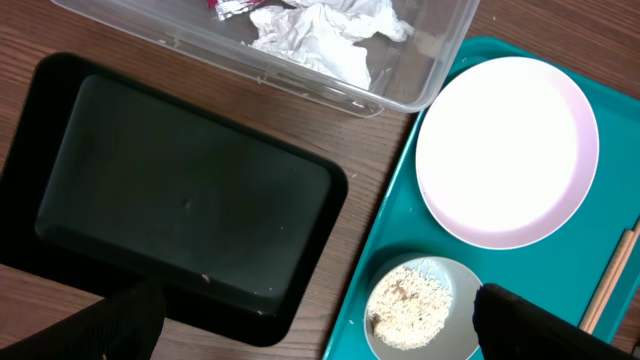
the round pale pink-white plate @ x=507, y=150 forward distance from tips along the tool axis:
24.0 cm
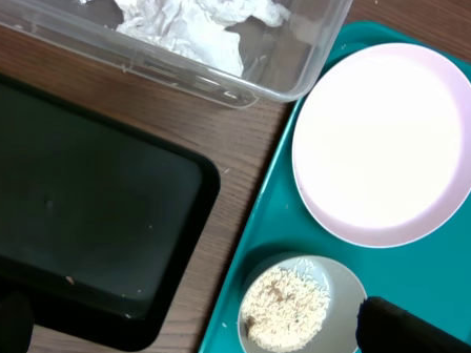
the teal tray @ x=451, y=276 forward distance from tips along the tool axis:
21.5 cm
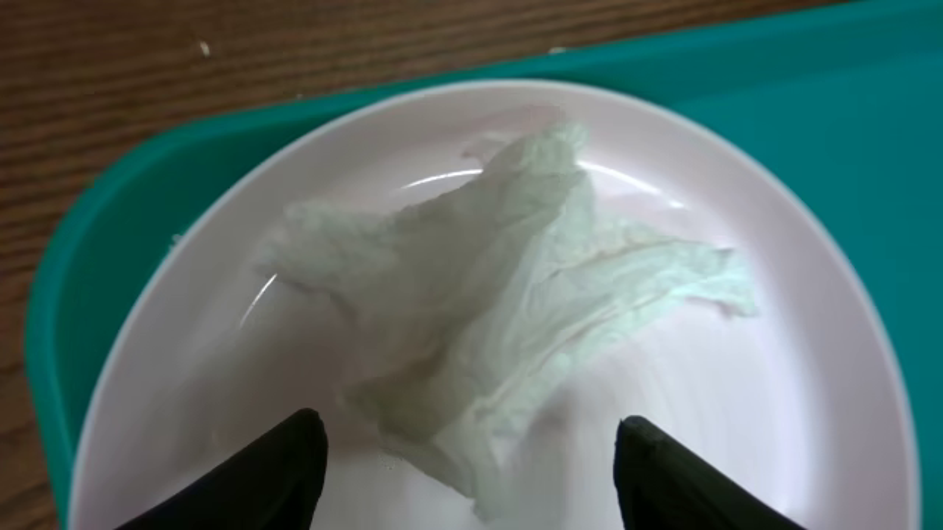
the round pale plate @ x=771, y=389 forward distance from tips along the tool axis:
3.1 cm
